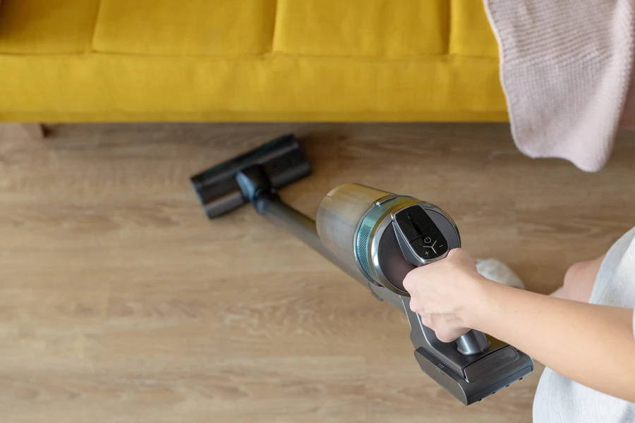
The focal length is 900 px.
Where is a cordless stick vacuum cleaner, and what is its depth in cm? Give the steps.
Location: (369, 254)
Edge pixels: (242, 155), (521, 378)
Size in pixels = √((521 − 242)² + (378 − 155)²) = 357 px
Physical size ≈ 58.0 cm
Distance = focal length × physical size / size in pixels = 900 × 58.0 / 357 = 146.2 cm
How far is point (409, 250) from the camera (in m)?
1.38
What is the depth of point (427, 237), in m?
1.37
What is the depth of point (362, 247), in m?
1.47
